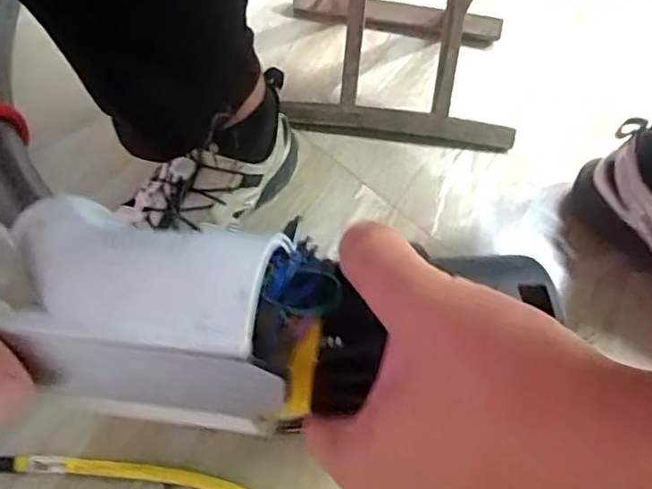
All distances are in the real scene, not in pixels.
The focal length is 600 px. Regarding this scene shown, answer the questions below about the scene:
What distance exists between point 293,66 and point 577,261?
0.395m

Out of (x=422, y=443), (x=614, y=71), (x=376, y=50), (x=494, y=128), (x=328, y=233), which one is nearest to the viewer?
(x=422, y=443)

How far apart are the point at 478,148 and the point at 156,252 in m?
0.497

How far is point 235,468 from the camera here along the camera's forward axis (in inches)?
17.02

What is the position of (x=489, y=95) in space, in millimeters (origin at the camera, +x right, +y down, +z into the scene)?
(302, -282, 1100)

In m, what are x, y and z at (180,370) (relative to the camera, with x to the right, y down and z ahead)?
(-0.048, 0.041, 0.199)

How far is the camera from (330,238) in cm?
56.9

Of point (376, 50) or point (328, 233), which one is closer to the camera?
point (328, 233)

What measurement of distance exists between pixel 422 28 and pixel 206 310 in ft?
2.198

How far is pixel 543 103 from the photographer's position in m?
1.069

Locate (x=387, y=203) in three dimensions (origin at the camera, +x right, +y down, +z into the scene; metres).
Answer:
(0.062, -0.043, 0.604)

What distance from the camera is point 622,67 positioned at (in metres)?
0.994

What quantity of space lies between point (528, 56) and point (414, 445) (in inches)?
40.80

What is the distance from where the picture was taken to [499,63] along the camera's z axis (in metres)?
1.091

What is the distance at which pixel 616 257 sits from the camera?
58.0 centimetres

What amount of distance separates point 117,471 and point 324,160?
13.59 inches

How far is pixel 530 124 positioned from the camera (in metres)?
1.081

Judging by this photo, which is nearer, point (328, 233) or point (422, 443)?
point (422, 443)

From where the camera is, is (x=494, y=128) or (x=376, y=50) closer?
(x=494, y=128)

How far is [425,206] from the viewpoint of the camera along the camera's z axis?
0.604 m

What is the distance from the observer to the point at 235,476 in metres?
0.429

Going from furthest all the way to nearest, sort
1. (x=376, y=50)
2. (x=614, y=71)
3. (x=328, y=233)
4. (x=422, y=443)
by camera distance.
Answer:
1. (x=614, y=71)
2. (x=376, y=50)
3. (x=328, y=233)
4. (x=422, y=443)

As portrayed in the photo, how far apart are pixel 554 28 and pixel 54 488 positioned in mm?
1026
